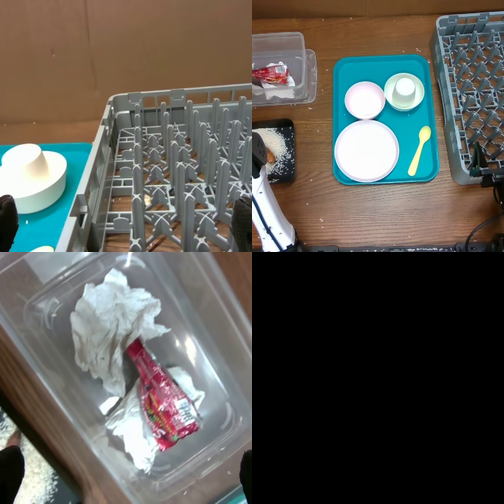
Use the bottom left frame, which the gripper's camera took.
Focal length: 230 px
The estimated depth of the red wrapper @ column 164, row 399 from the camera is 27.4 cm.
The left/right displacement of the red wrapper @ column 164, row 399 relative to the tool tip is 3.8 cm to the right.
